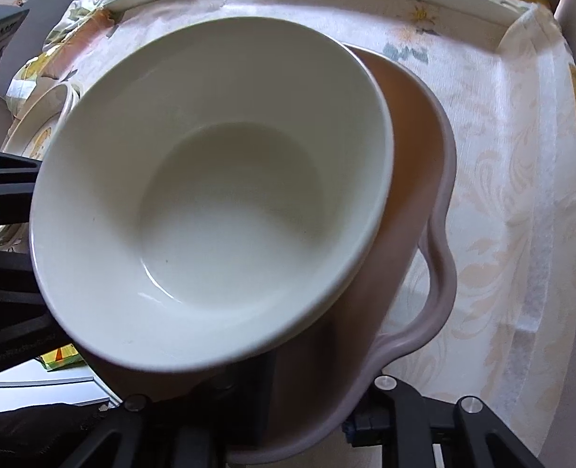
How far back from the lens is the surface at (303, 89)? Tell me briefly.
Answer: From the lens, the surface at (303, 89) is about 4.4 in away.
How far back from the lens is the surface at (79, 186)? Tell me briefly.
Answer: From the lens, the surface at (79, 186) is about 3.7 in away.
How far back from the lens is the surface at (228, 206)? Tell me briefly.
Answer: From the lens, the surface at (228, 206) is about 5.3 in away.
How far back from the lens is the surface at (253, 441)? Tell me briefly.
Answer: From the lens, the surface at (253, 441) is about 2.5 in away.
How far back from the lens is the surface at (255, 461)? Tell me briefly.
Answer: From the lens, the surface at (255, 461) is about 2.5 in away.
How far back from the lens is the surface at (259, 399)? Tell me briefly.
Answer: From the lens, the surface at (259, 399) is about 2.9 in away.
